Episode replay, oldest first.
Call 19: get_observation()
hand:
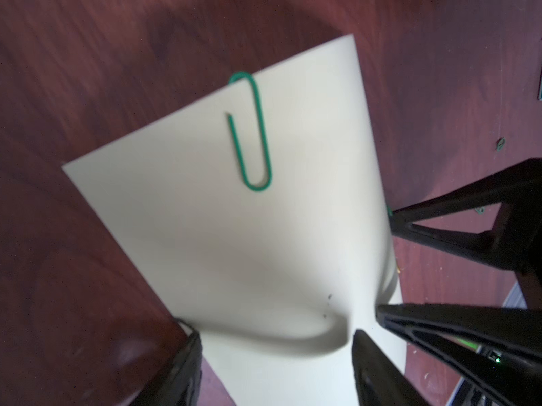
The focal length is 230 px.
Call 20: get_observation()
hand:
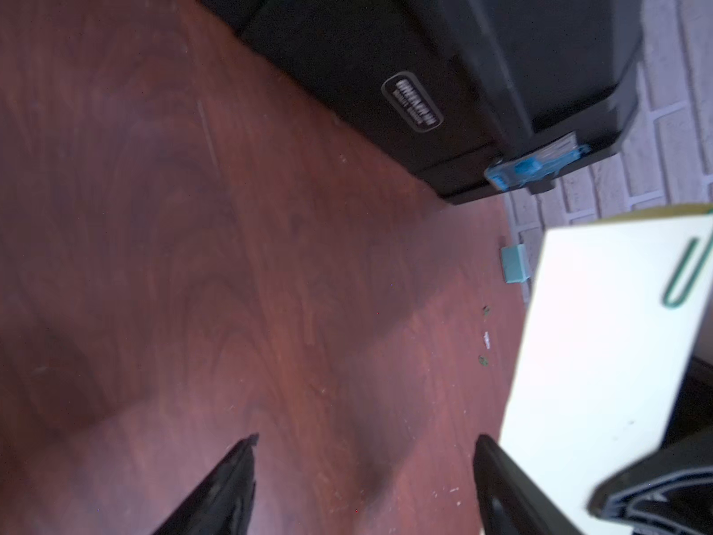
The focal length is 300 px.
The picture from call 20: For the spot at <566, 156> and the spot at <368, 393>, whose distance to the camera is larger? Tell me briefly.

The spot at <566, 156> is the more distant one.

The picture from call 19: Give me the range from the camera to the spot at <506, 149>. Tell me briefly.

257 millimetres.

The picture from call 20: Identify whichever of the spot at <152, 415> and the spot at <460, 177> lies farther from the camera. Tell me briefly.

The spot at <460, 177> lies farther out.

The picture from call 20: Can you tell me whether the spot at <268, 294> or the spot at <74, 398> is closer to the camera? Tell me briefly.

The spot at <74, 398> is closer to the camera.

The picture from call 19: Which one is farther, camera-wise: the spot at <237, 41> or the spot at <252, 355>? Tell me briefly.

The spot at <252, 355>, I'd say.

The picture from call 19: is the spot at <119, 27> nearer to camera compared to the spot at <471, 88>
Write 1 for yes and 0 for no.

1

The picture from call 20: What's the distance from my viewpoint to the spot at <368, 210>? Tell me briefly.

The spot at <368, 210> sits about 240 millimetres away.

